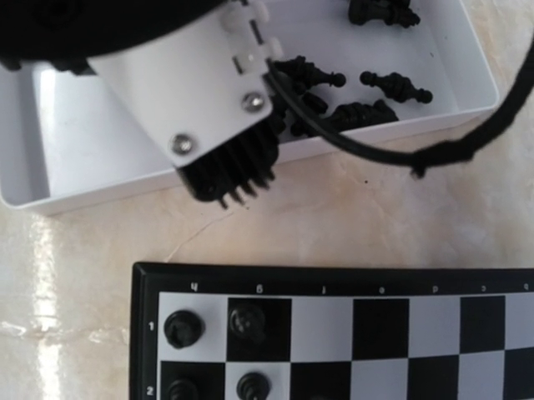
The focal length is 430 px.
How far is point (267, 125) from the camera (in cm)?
13.5
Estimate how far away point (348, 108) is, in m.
0.230
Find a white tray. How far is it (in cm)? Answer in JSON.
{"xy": [75, 152], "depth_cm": 21.8}
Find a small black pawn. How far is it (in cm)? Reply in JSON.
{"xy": [397, 87], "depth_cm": 23.6}
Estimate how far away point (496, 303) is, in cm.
22.1
